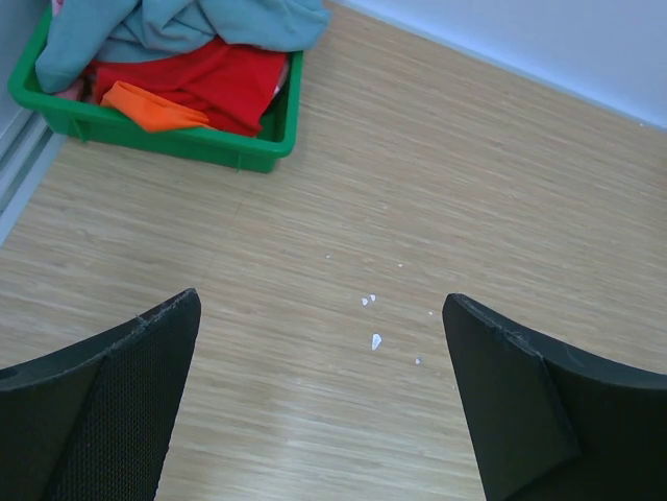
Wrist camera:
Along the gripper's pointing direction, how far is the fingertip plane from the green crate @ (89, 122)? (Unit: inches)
9.9 in
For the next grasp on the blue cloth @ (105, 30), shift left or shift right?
left
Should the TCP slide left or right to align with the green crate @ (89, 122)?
left
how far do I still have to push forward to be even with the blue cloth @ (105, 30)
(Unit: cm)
27.8 cm
